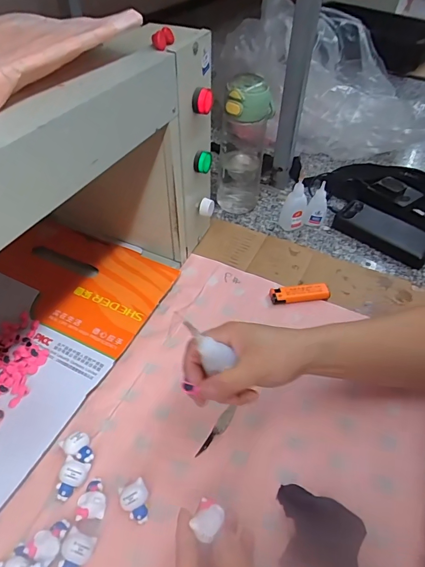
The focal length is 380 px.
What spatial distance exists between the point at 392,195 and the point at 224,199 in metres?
0.285

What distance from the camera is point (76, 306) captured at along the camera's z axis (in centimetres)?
49.7

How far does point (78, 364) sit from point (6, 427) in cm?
9.2

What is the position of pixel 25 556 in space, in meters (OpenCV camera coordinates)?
(-0.153, 0.224, 0.313)

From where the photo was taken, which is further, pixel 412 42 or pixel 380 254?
pixel 412 42

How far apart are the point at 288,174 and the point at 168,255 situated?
302 mm

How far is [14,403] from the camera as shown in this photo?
1.324 ft

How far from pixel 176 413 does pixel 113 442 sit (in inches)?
2.75

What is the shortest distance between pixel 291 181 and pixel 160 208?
336 mm

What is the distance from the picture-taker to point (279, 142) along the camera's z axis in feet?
2.471

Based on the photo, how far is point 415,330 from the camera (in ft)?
1.217

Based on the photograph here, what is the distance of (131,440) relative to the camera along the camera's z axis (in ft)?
1.290

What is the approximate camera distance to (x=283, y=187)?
2.412 feet

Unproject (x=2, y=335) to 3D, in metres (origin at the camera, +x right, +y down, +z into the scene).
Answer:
(-0.253, 0.062, 0.461)

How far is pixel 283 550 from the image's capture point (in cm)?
32.8

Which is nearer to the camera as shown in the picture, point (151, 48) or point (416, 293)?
point (151, 48)

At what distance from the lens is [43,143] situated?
0.899 feet

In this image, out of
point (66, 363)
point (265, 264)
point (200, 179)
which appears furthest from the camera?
point (265, 264)

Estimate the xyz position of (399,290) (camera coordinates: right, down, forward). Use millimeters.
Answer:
(264, 10, 538)

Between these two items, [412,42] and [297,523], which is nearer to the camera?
[297,523]

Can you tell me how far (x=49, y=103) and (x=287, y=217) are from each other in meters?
0.419

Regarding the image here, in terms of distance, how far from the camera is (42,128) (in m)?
0.269

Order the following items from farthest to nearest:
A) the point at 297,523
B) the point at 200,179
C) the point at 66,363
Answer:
the point at 200,179, the point at 66,363, the point at 297,523
